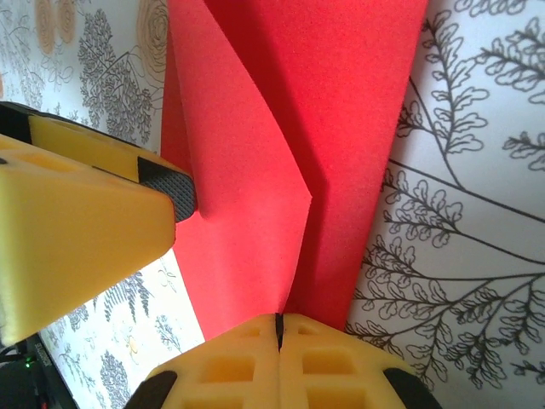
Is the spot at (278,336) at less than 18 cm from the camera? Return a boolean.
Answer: true
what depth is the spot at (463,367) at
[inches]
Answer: 2.7 in
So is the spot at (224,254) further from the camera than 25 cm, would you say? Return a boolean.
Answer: false
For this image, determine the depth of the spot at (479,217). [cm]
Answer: 6.2 cm
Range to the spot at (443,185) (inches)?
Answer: 2.6 in
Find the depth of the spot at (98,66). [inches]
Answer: 6.5 in
